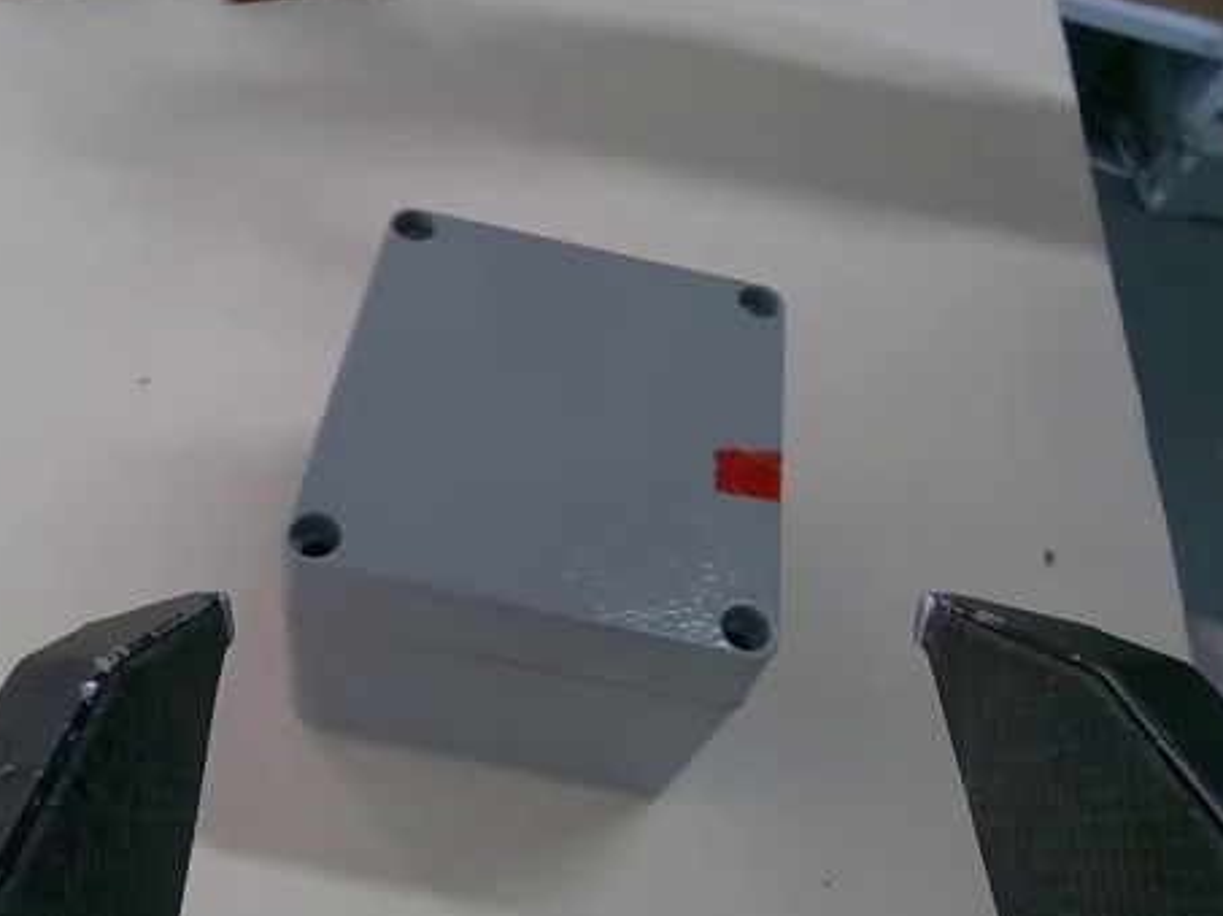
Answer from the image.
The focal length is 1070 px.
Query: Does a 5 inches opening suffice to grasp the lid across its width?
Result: yes
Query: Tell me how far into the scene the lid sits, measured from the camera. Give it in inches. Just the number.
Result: 6.5
